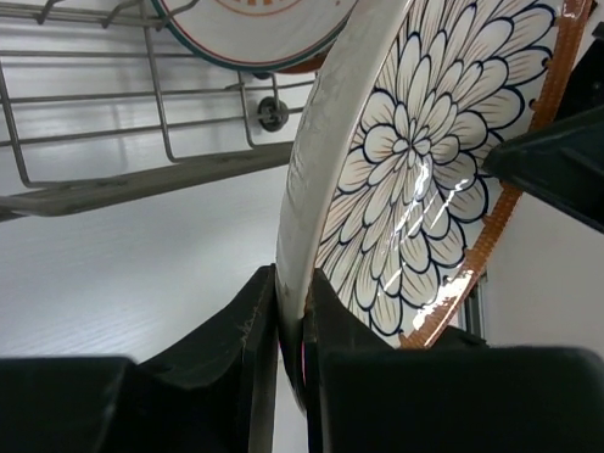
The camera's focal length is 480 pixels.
In camera coordinates, the point at x=191, y=303 has a depth of 0.442 m.
The point at x=234, y=37 lies at a distance from the point at x=502, y=414 of about 0.366 m.
The point at x=369, y=306 appears at a camera distance of 0.205 m.
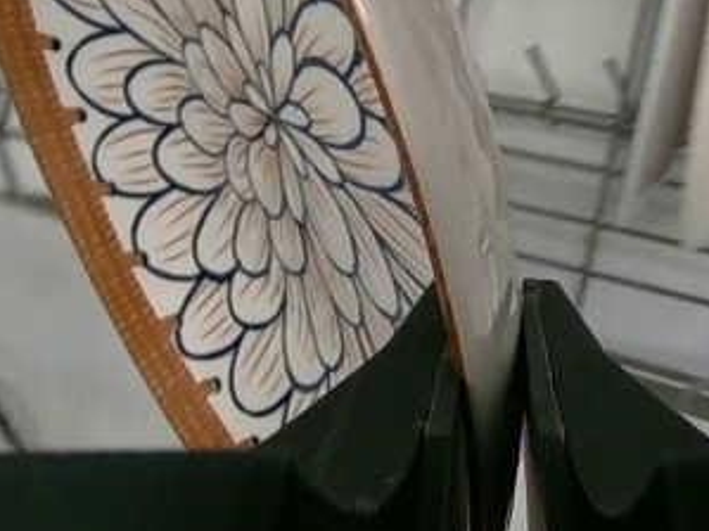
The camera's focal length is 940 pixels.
In camera coordinates, the point at x=603, y=205 has a depth of 0.503 m.
The point at x=290, y=401 lies at a distance from the point at x=468, y=399 of about 0.121 m.
The point at x=468, y=399 appears at a camera distance of 0.106 m.
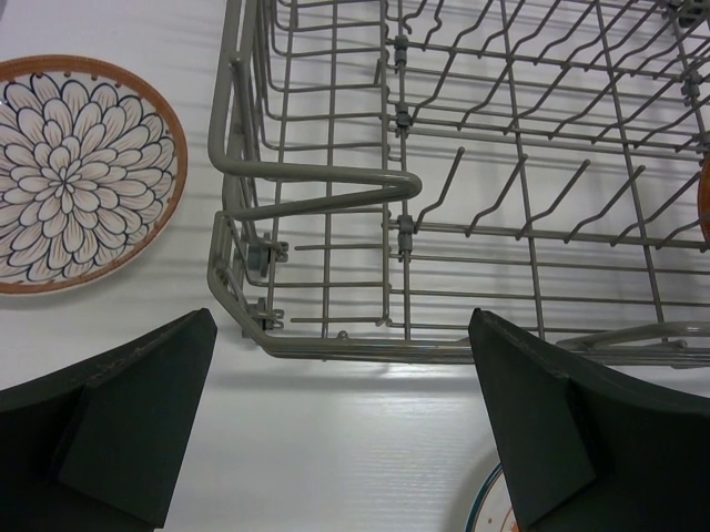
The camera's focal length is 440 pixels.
In camera coordinates, the point at x=504, y=401 has a depth of 0.115 m.
The point at x=199, y=446 lies at a distance from the point at x=163, y=154 of about 0.236 m.
The point at x=170, y=23 appears at a camera distance of 0.426 m.
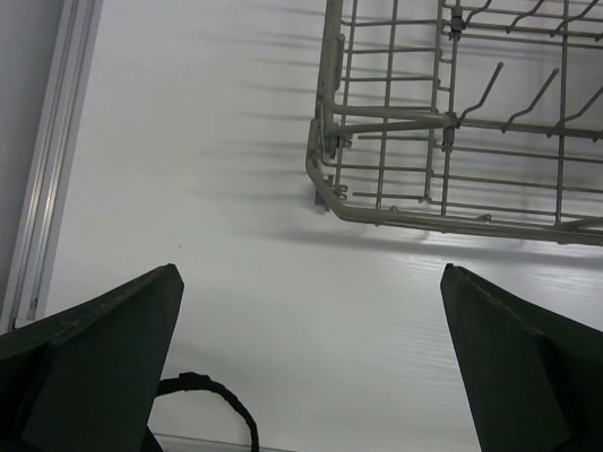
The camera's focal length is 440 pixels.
In camera coordinates, the point at x=530, y=367 has a depth of 0.082 m.
The point at x=344, y=161 lies at a distance from the point at x=527, y=366 of about 0.378 m.
The point at x=344, y=161 appears at a camera distance of 0.449 m.
